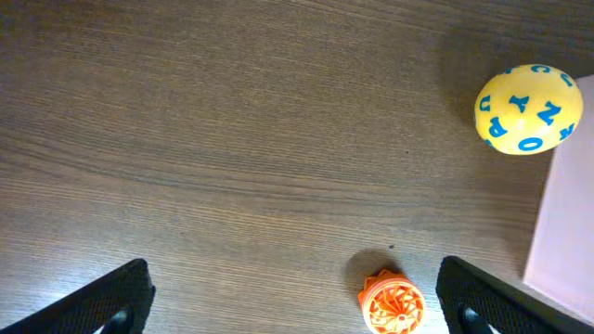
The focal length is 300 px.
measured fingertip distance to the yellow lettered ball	8.0 in
